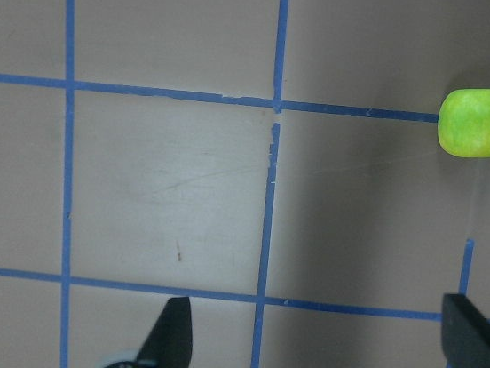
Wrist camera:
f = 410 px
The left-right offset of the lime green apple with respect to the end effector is 17.8 centimeters to the right.
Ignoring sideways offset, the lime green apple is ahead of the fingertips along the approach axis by 24.7 centimeters.
